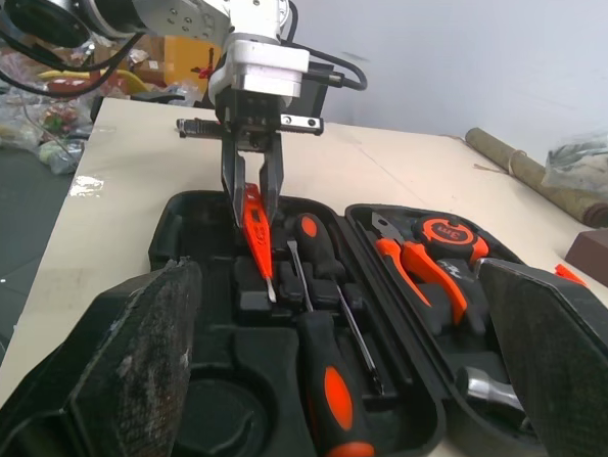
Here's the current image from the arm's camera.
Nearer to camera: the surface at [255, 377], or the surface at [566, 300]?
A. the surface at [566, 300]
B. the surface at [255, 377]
A
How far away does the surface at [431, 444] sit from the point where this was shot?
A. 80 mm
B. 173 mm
B
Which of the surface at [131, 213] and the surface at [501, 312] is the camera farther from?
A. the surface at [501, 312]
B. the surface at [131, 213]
B
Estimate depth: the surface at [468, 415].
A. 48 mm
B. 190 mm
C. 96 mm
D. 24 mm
B
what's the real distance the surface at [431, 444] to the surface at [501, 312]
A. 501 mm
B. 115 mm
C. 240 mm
B
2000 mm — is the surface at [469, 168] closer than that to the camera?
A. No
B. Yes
B
